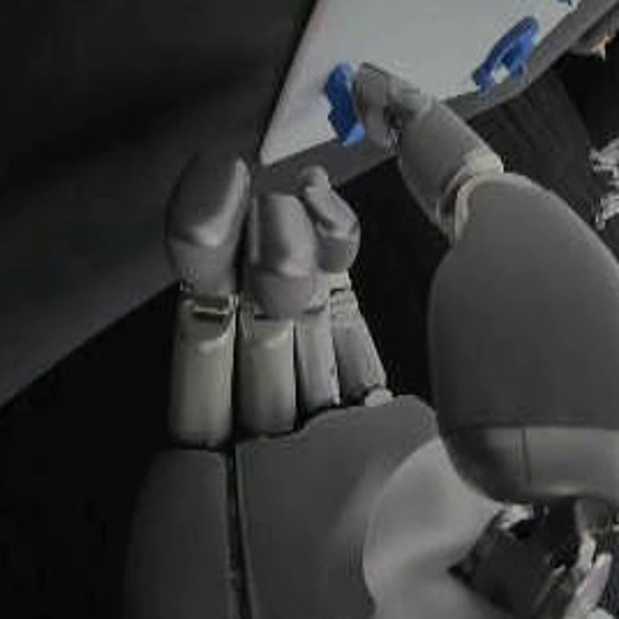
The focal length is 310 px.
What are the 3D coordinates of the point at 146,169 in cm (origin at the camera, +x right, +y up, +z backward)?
(-7.0, 4.2, -11.9)

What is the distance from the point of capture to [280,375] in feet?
0.326

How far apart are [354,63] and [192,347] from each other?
118 mm

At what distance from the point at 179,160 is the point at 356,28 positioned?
8.9cm

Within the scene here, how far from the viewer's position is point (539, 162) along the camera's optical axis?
112.1cm

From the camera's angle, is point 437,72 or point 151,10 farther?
point 437,72

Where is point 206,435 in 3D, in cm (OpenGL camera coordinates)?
(-3.1, -3.0, -9.2)

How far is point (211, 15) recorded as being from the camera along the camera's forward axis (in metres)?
0.074

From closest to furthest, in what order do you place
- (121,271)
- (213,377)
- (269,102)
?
1. (213,377)
2. (269,102)
3. (121,271)

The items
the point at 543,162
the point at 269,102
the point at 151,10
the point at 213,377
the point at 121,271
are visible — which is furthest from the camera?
the point at 543,162

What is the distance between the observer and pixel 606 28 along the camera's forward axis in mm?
688

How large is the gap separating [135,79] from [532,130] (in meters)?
1.704

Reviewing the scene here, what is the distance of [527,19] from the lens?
168 mm

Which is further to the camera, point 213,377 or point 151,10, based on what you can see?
point 213,377

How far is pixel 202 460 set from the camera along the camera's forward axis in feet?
0.276

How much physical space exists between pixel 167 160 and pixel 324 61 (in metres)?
0.075

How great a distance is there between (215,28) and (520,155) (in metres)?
1.424

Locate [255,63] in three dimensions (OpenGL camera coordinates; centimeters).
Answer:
(-2.4, 7.2, -10.3)

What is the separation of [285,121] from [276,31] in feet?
0.152

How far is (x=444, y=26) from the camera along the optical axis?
0.131 metres

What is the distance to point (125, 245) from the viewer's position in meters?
0.158

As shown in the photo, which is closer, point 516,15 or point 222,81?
point 222,81

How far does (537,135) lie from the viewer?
1.169 meters
